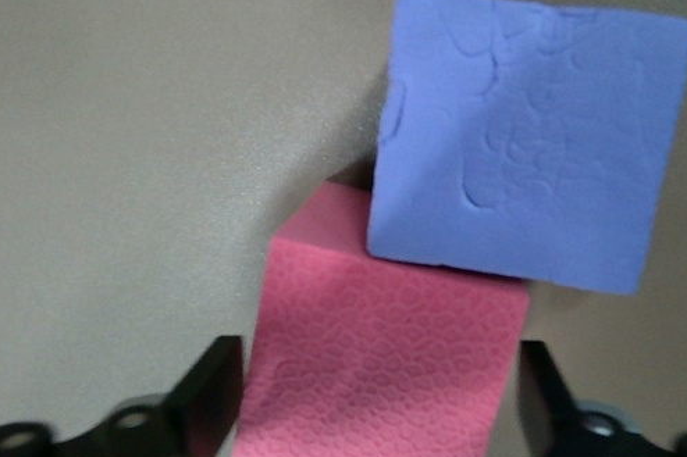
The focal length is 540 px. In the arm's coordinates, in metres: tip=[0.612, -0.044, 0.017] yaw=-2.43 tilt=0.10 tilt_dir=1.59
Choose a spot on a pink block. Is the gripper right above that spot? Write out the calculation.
Pink block: pixel (376, 381)
Going straight down, the gripper lands at: (380, 373)
Offset right in the image: about 0.004 m
Offset up in the image: about 0.020 m
Image right, in the arm's axes = (cos(yaw), sin(yaw)) = (cos(-2.43), sin(-2.43)) = (-0.757, -0.653)
Image up, in the arm's axes = (-sin(yaw), cos(yaw)) = (0.653, -0.757)
Move = offset right * image right + offset up * image up = 0.004 * (-0.757, -0.653) + 0.020 * (0.653, -0.757) = (0.010, -0.018) m
Goal = tip + move = (0.612, -0.044) + (0.010, -0.018) = (0.622, -0.062) m
Length of the move = sqrt(0.010^2 + (-0.018)^2) = 0.021 m
Lined up (within 0.02 m)? 0.021 >= 0.02, so no
